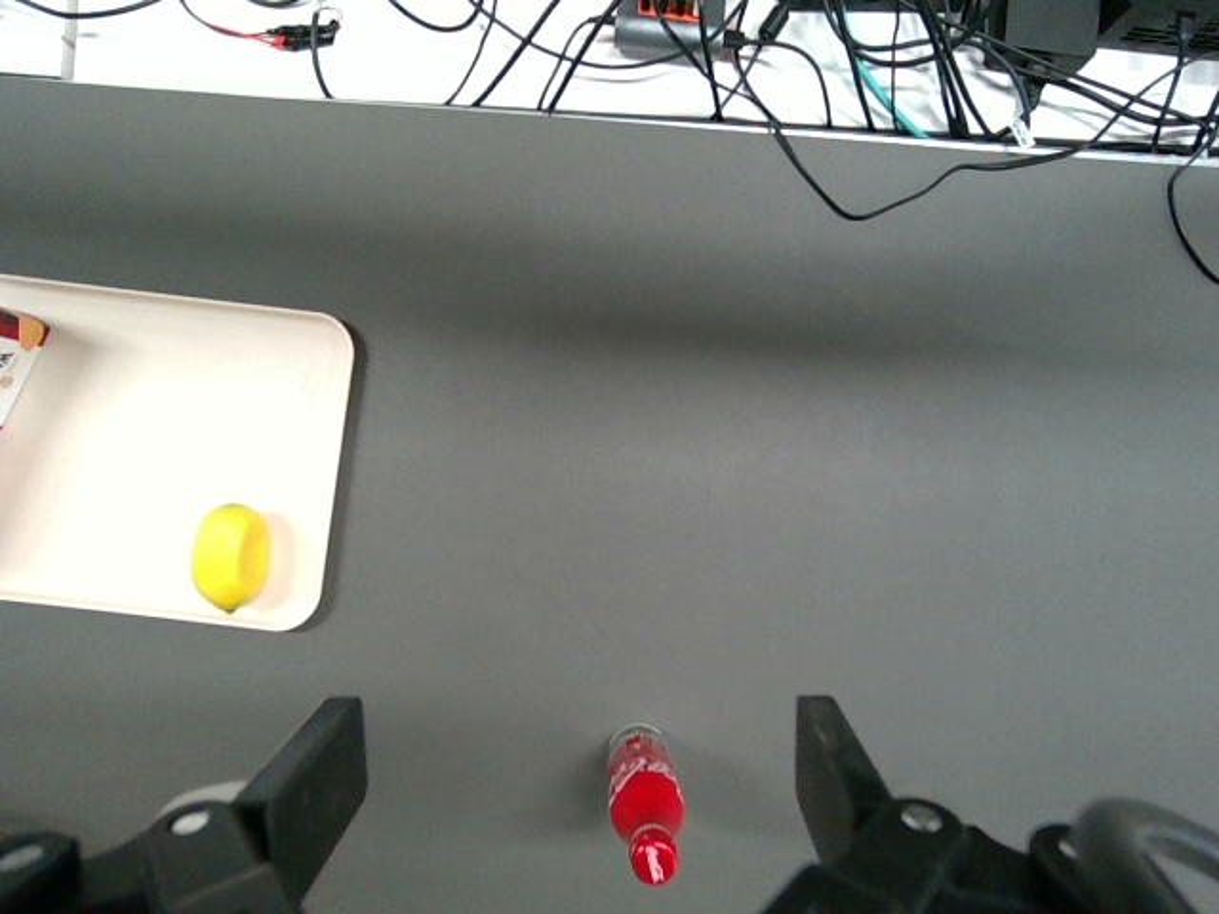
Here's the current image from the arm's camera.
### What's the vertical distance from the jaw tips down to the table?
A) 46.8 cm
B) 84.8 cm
A)

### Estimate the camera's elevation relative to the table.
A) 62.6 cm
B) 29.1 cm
A)

